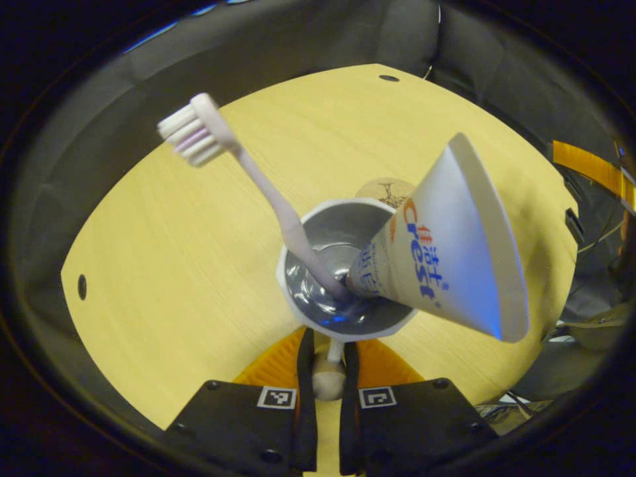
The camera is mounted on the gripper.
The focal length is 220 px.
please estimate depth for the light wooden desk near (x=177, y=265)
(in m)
0.210

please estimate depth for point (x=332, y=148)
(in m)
0.261

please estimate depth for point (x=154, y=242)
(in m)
0.224

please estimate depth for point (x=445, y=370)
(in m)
0.153

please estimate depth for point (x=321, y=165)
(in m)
0.250

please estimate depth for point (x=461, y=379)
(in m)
0.146

